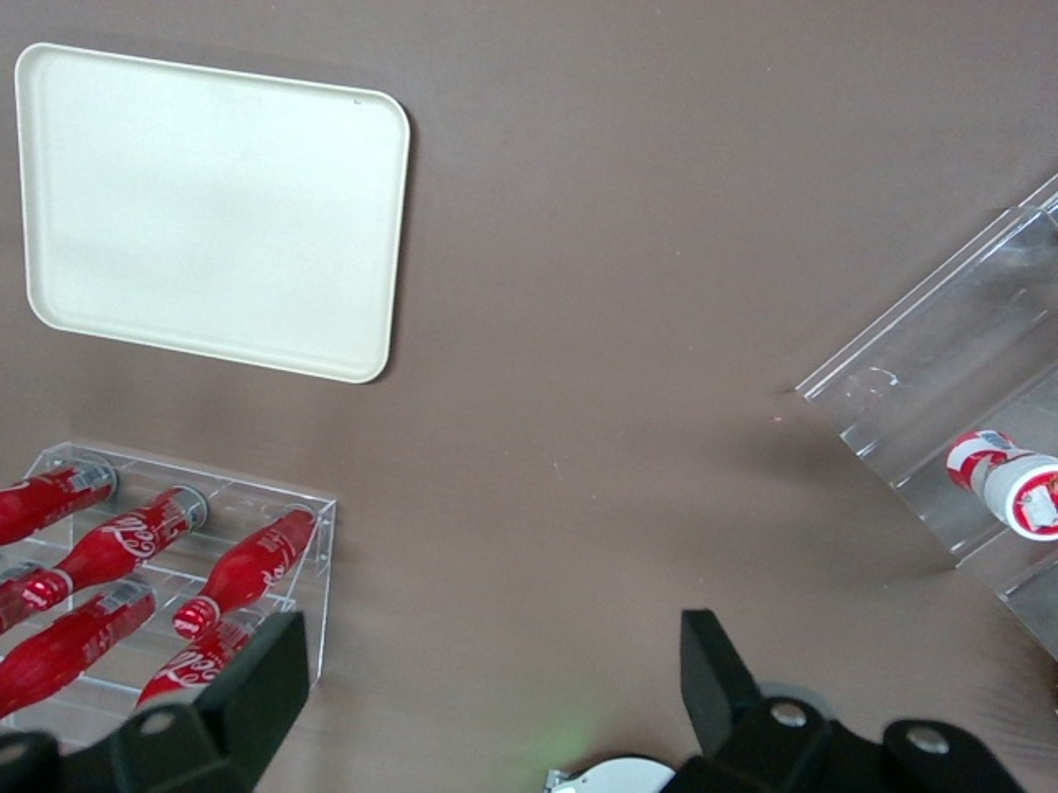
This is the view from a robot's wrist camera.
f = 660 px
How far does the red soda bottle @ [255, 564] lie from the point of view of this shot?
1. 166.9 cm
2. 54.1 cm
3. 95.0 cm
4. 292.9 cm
2
